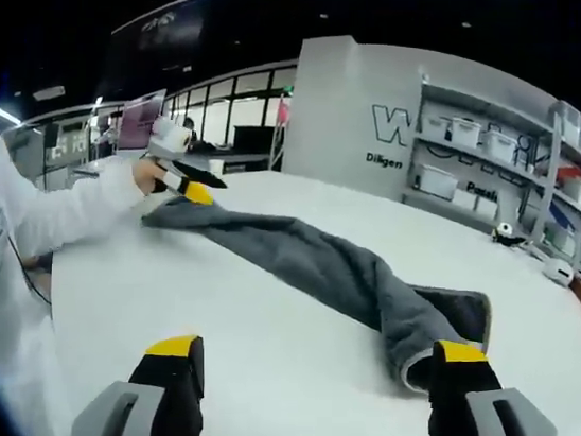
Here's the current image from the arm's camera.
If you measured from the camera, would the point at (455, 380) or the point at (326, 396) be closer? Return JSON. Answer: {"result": "point at (455, 380)"}
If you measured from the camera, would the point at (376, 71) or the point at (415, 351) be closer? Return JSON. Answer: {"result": "point at (415, 351)"}
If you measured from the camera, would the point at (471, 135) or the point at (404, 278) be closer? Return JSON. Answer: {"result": "point at (404, 278)"}
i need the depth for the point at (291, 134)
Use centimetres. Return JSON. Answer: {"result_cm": 297}
